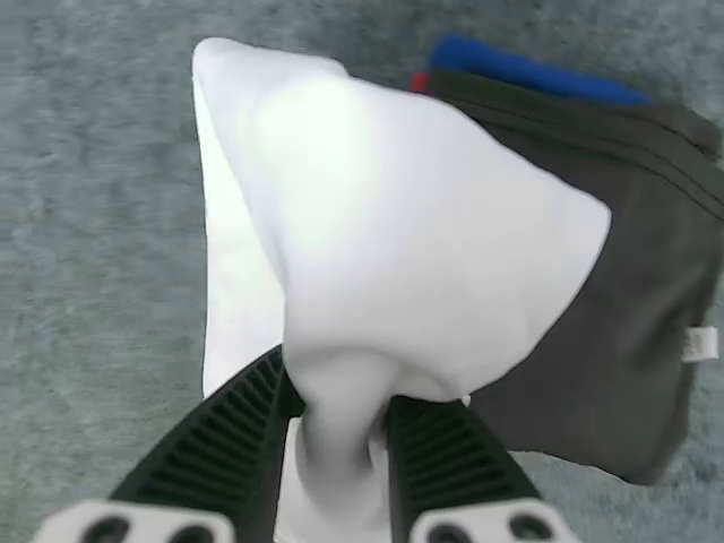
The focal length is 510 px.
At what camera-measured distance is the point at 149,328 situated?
273 millimetres

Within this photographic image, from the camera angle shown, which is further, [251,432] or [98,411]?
[98,411]

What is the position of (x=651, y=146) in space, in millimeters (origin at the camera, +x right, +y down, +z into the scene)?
(117, -53, 216)

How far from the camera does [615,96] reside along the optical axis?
226 mm

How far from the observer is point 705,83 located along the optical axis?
28.5cm

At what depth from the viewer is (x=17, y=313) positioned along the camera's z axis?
10.49 inches

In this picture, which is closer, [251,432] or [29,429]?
[251,432]

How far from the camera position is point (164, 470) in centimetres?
8.4

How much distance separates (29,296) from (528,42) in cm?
29.6

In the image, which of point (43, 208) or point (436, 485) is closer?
point (436, 485)

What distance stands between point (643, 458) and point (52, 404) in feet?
0.970

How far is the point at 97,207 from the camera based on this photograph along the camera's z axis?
0.870 ft

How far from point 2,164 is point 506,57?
254mm

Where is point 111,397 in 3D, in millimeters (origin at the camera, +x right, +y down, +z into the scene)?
(-140, 67, 274)

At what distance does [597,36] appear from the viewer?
0.914 ft

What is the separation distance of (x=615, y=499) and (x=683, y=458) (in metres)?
0.047

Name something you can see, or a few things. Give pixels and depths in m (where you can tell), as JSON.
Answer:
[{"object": "white shirt", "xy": [397, 226]}, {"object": "folded dark shirt", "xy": [634, 307], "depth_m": 0.221}]

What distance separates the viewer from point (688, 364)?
231 mm
